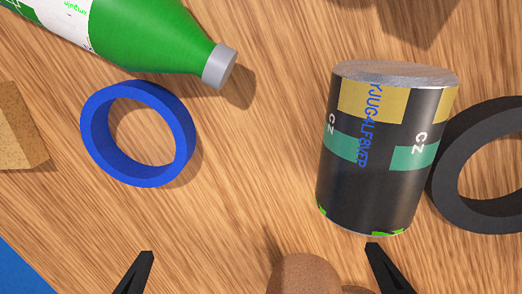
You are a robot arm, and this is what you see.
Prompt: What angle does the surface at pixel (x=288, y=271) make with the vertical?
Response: About 7 deg

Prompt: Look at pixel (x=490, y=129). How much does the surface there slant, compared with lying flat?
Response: About 0 deg

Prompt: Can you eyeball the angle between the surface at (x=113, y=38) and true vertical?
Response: About 77 deg

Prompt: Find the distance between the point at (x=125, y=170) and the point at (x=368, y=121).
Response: About 0.216 meters

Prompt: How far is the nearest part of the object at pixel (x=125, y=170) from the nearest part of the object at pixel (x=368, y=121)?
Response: About 0.110 meters

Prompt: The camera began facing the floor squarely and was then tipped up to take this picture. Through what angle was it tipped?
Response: About 26 deg

